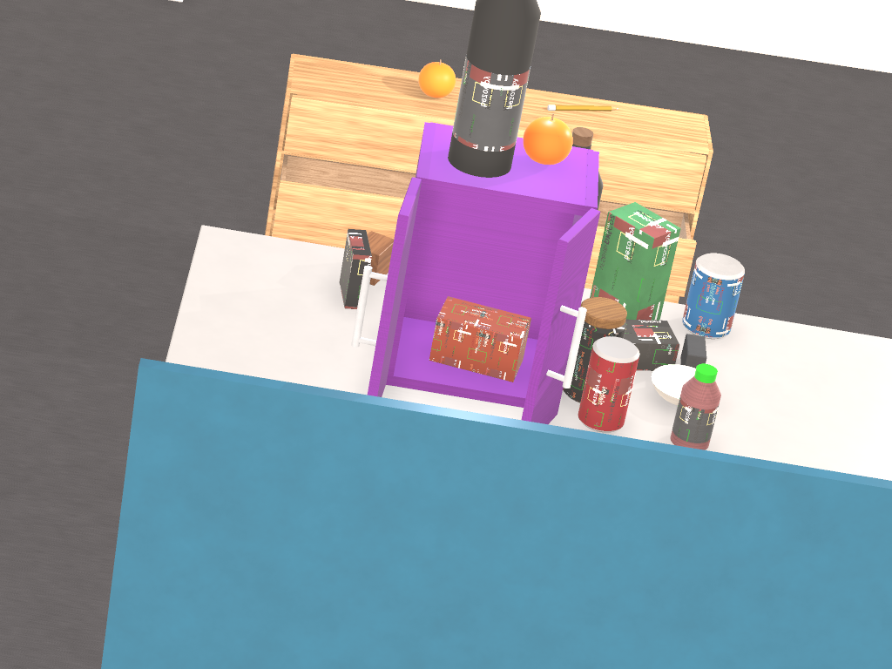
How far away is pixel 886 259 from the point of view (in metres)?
6.623

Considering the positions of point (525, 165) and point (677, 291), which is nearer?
point (525, 165)

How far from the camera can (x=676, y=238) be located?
4.211m

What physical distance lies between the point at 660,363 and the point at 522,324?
0.242 m

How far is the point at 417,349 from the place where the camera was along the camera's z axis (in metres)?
4.120

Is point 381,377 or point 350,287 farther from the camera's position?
point 350,287

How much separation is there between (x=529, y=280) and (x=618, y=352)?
0.731 feet

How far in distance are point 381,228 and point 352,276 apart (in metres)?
1.234

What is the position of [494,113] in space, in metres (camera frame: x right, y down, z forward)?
(0.065, -0.295, 3.871)

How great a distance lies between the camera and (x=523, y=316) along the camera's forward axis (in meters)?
4.104

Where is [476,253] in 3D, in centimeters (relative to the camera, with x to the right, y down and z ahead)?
(4.3, -11.5, 413.4)

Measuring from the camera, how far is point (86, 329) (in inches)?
228.52

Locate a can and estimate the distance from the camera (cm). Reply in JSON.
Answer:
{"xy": [713, 295], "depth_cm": 427.1}

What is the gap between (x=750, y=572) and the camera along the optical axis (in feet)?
12.286

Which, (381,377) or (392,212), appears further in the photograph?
(392,212)

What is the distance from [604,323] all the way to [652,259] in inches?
8.01

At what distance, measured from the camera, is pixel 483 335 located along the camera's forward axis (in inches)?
159.83

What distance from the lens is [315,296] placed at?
423.5cm
